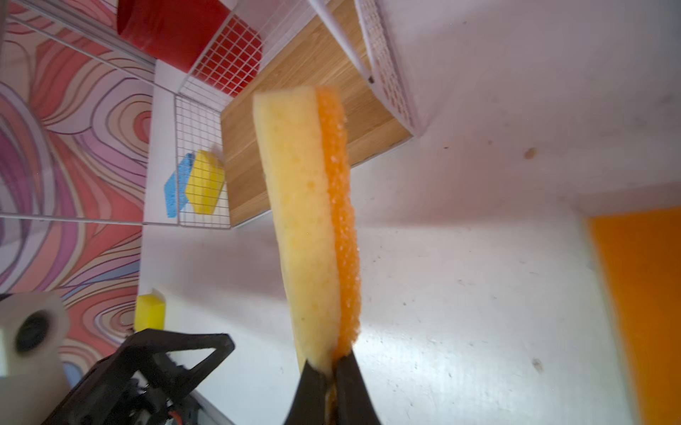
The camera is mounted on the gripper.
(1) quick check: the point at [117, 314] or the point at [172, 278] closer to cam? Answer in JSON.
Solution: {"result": "point at [172, 278]"}
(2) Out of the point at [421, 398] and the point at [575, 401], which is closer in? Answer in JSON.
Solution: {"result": "point at [575, 401]"}
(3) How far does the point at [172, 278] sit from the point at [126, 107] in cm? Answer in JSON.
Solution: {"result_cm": 49}
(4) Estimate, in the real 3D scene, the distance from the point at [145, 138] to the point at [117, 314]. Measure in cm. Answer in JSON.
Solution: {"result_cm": 46}
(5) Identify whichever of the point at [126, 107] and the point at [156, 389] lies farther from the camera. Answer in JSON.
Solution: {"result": "point at [126, 107]"}
